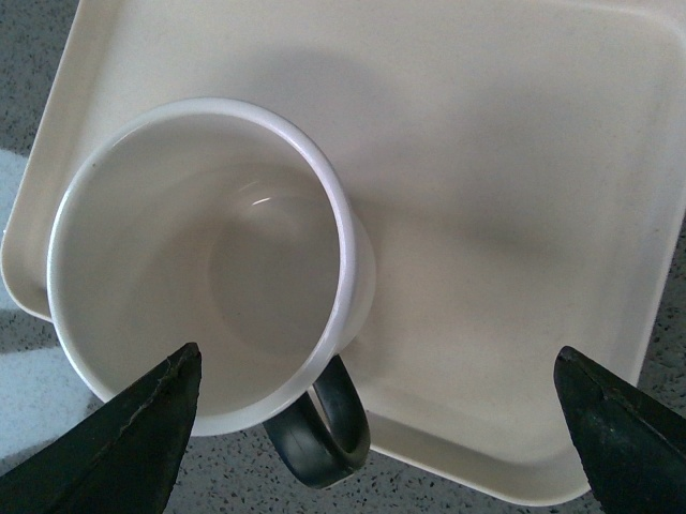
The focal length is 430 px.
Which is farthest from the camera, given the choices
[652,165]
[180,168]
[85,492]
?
[652,165]

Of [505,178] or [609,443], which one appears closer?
[609,443]

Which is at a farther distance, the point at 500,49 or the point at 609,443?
the point at 500,49

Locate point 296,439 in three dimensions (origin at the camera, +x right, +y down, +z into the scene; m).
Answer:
(-0.013, 0.049, 0.118)

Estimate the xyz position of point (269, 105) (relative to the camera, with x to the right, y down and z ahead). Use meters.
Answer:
(-0.037, -0.078, 0.213)

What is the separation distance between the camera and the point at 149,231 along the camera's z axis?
15.4 cm

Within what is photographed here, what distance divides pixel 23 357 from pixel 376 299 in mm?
194

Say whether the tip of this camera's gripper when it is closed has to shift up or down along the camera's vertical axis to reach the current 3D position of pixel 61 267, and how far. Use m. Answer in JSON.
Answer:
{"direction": "up", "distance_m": 0.021}

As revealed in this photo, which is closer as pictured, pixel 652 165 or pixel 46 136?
pixel 652 165

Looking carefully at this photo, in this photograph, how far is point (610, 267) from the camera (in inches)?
6.91

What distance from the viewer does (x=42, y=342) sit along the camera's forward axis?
22.5 cm

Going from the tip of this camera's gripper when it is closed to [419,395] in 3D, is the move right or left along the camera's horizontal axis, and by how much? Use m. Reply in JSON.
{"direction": "right", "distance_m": 0.025}

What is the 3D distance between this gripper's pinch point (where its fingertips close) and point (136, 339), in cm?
8.7

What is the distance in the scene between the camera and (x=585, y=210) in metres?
0.180

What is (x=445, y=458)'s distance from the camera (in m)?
0.176

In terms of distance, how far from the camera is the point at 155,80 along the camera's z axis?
0.227 metres

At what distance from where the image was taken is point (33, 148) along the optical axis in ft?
0.735

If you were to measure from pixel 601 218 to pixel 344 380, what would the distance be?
127mm

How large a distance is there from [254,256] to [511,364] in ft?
0.409

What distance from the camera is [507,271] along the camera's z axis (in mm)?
183

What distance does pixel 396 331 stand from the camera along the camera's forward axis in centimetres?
18.9

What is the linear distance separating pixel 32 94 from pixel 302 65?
6.41 inches

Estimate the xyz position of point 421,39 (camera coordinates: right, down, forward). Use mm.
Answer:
(37, -106, 201)

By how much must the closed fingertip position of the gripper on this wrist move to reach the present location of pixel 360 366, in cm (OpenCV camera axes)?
(0.0, 2.4, 9.0)

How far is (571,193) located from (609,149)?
24 mm

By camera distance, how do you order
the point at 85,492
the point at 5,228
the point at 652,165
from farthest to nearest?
the point at 5,228 → the point at 652,165 → the point at 85,492

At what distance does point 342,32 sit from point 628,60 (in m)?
0.129
